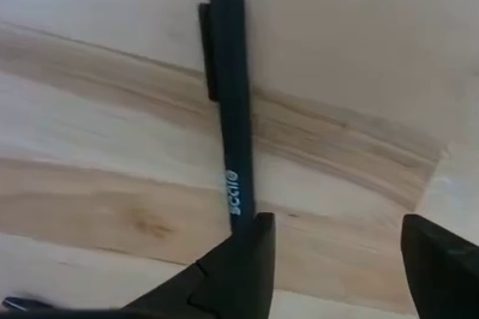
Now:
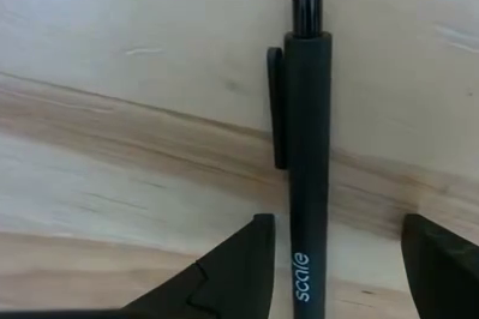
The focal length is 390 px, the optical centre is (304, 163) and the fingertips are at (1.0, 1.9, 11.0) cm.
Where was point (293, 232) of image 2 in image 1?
[222, 153]
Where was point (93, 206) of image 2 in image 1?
[68, 135]
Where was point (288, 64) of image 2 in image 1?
[213, 16]
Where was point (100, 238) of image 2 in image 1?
[74, 163]
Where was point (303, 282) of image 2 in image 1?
[234, 197]
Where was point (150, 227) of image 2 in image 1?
[114, 153]
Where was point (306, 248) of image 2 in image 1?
[235, 168]
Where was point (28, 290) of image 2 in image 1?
[11, 211]
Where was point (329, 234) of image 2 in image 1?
[254, 160]
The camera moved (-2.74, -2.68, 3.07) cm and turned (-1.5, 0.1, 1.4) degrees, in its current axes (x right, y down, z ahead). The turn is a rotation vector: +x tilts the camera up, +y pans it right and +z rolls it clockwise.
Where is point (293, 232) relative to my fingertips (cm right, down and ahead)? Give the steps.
In image 1: (222, 153)
Lens distortion: small
With the camera's turn undone = (222, 153) rotated by (1.5, -0.1, -1.4) degrees = (221, 145)
Parallax in y = 145 − 232 = -87 px
Pixels from centre = 145 − 163 = -18 px
Depth = (focal length × move down − pixels from centre × move ahead) ÷ parallax = (390 × (-2.68) − (-18) × 3.07) ÷ (-87) = (-1045.2 − (-55.26)) ÷ (-87) = -989.94 ÷ (-87) = 11.4 cm
Right of the camera = (x − centre x) × depth ÷ focal length = (293 − 304) × 11.4 ÷ 390 = -0.3 cm
Down from the camera = (y − centre y) × depth ÷ focal length = (232 − 163) × 11.4 ÷ 390 = 2.0 cm
From the fingertips = (right, down, depth) − fingertips = (-0.3, 2.0, 11.4) − (1.0, 1.9, 11.0) = (-1.3, 0.1, 0.4) cm
Is that point where the fingertips would close? yes
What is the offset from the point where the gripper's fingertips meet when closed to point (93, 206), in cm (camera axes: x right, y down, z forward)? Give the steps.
In image 1: (68, 135)
Lens distortion: small
With the camera's turn undone = (68, 135) rotated by (1.5, -0.1, -1.4) degrees = (66, 130)
Parallax in y = 130 − 206 = -76 px
Pixels from centre = 130 − 163 = -33 px
Depth = (focal length × move down − pixels from centre × move ahead) ÷ parallax = (390 × (-2.68) − (-33) × 3.07) ÷ (-76) = (-1045.2 − (-101.31)) ÷ (-76) = -943.89 ÷ (-76) = 12.4 cm
Right of the camera = (x − centre x) × depth ÷ focal length = (93 − 304) × 12.4 ÷ 390 = -6.7 cm
Down from the camera = (y − centre y) × depth ÷ focal length = (206 − 163) × 12.4 ÷ 390 = 1.4 cm
From the fingertips = (right, down, depth) − fingertips = (-6.7, 1.4, 12.4) − (1.0, 1.9, 11.0) = (-7.7, -0.5, 1.4) cm
Is that point where the fingertips would close? no
